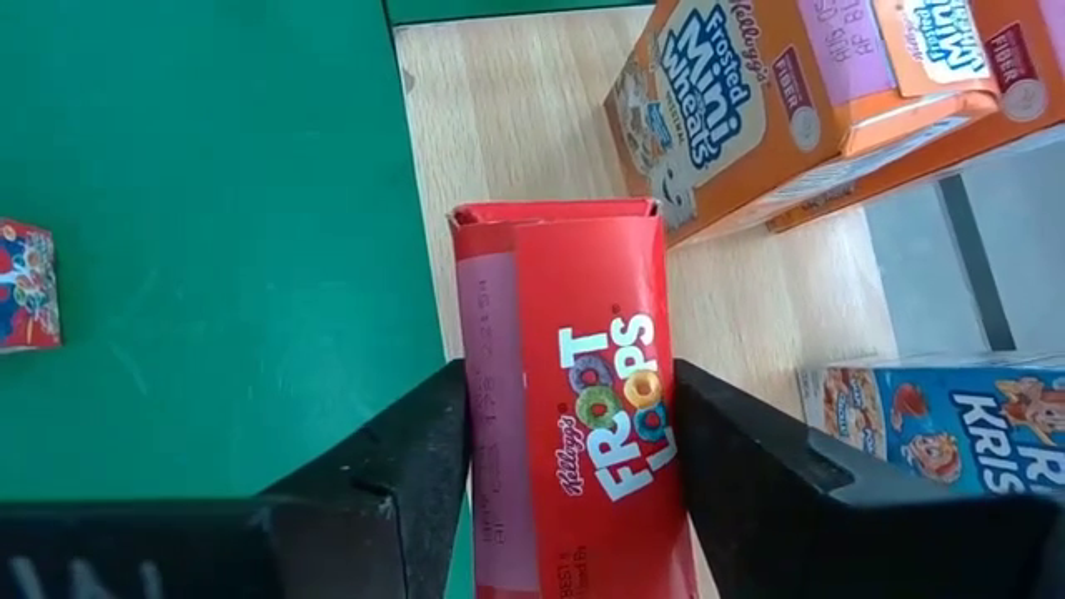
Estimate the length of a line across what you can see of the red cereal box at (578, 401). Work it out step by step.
True span ≈ 3.4 cm
Edge pixels: (471, 408), (671, 395)
Span in pixels = sqrt((671 - 471)^2 + (408 - 395)^2) = 200 px
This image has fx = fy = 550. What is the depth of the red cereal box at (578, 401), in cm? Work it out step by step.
Depth = focal length * true span / span in pixels = 550 * 3.4 / 200 = 9.3 cm
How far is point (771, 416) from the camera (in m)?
0.078
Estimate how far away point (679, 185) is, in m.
0.184
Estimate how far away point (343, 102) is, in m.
0.372
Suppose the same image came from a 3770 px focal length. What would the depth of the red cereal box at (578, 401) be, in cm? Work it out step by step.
Depth = focal length * true span / span in pixels = 3770 * 3.4 / 200 = 64.1 cm
